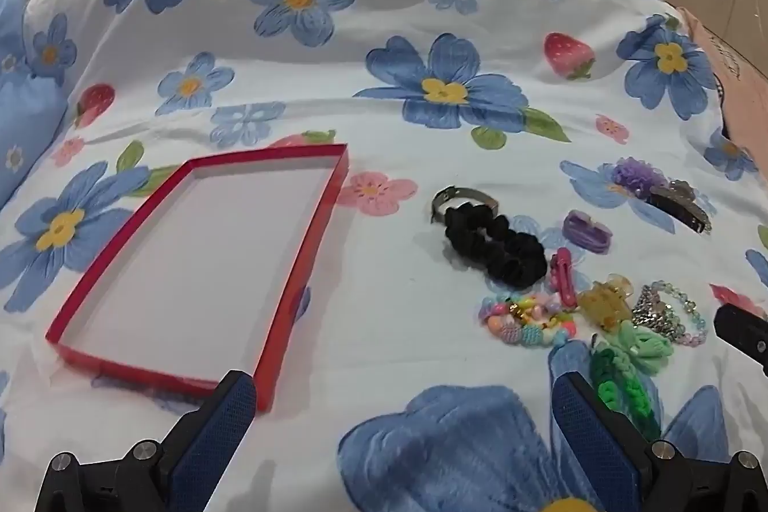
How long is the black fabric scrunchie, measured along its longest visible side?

0.091 m

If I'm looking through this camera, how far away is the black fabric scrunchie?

0.253 m

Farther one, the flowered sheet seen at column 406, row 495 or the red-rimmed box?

the red-rimmed box

